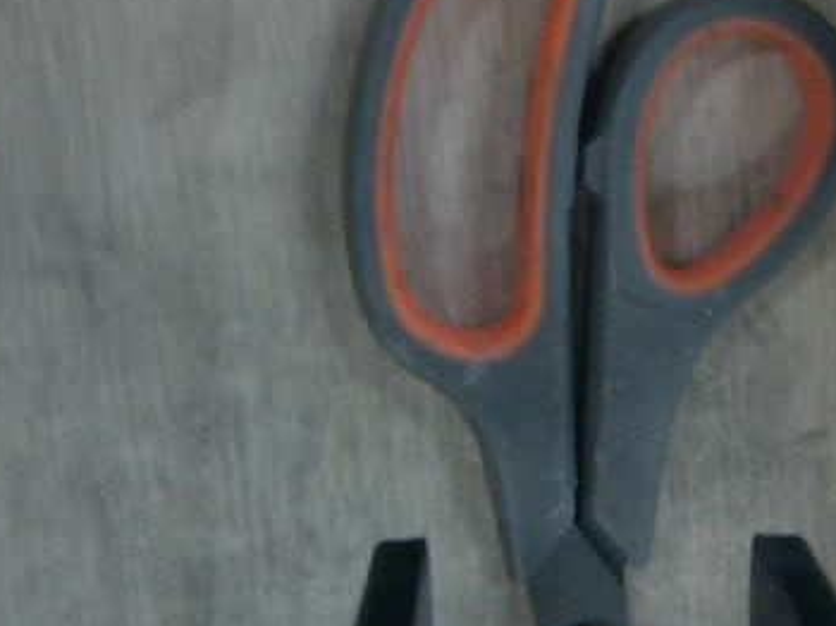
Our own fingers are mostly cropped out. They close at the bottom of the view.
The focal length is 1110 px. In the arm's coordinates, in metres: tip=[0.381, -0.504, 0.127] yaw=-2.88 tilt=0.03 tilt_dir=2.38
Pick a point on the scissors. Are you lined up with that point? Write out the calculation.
Scissors: pixel (548, 421)
Going straight down, the gripper lands at: (581, 548)
Error right in the picture ≈ -0.004 m
Error up in the picture ≈ 0.022 m
Picture right, in the arm's axes = (cos(yaw), sin(yaw)) = (cos(-2.88), sin(-2.88)) = (-0.966, -0.259)
Picture up, in the arm's axes = (-sin(yaw), cos(yaw)) = (0.259, -0.966)
Move = error right · picture right + error up · picture up = -0.004 · (-0.966, -0.259) + 0.022 · (0.259, -0.966) = (0.010, -0.020) m
New position = tip + move = (0.381, -0.504) + (0.010, -0.020) = (0.391, -0.524) m
Distance to move = √(0.010² + (-0.020)²) = 0.022 m
Lined up (within 0.02 m)? 0.022 ≥ 0.02, so no
